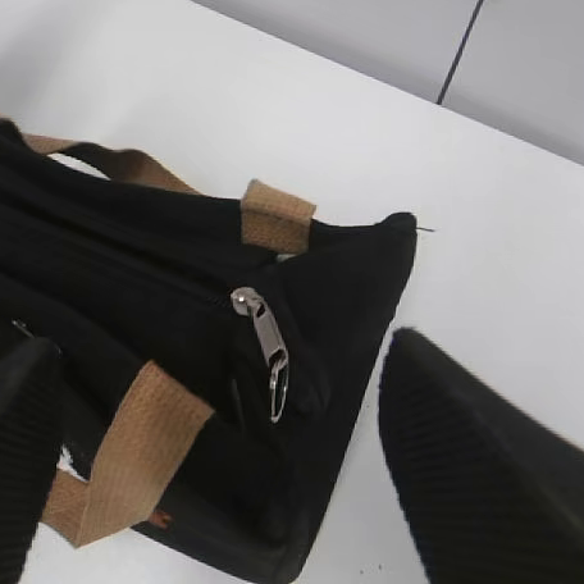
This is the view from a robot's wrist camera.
<question>How much space is there between your fingertips and the zipper at <269, 341>? [inches]</question>
<answer>3.2</answer>
